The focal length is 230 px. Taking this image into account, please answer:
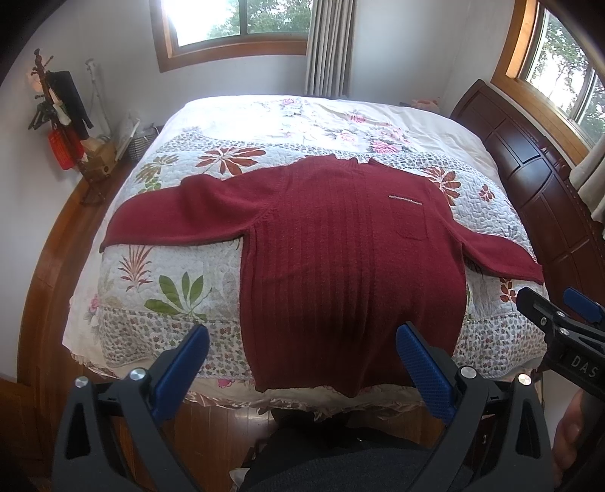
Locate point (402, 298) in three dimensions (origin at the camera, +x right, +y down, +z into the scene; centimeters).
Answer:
(17.3, 7.1, 37.4)

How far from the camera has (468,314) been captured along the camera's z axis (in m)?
0.43

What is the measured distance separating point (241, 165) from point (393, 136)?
83.4 cm

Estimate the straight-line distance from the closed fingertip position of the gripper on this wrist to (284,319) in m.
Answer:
0.26

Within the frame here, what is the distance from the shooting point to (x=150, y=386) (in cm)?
6.9

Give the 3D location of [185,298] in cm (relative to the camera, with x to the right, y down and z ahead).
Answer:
(-21.6, 7.4, 38.7)

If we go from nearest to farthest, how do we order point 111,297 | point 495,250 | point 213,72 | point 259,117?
point 111,297, point 495,250, point 259,117, point 213,72

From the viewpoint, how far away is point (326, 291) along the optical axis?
0.37m

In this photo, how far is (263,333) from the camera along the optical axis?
0.39 meters

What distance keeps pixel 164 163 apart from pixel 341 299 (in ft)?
1.75

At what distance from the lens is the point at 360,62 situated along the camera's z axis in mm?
1338

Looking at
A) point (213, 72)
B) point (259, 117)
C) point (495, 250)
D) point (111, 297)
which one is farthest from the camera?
point (213, 72)

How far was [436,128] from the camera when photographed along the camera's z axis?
0.98m

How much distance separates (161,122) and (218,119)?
1388 mm

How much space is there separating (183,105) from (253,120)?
1322 mm

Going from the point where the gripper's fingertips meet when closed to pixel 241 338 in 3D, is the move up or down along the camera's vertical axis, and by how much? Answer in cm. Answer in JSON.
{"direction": "down", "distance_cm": 11.2}

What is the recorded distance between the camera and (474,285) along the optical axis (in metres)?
0.49

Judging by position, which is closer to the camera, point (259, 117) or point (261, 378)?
point (261, 378)

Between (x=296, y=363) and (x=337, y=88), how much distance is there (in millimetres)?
1952

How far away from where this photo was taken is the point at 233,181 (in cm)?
47.7

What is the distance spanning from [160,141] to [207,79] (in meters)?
1.10

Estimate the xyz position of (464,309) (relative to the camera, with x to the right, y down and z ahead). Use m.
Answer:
(0.342, 0.109, 0.396)

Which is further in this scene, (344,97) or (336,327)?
(344,97)

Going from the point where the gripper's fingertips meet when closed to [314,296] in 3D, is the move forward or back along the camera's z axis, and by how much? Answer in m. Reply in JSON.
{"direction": "forward", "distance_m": 0.244}

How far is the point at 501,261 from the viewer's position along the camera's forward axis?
464 mm

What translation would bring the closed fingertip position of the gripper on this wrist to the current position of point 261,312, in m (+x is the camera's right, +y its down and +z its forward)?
(-0.069, 0.058, 0.252)
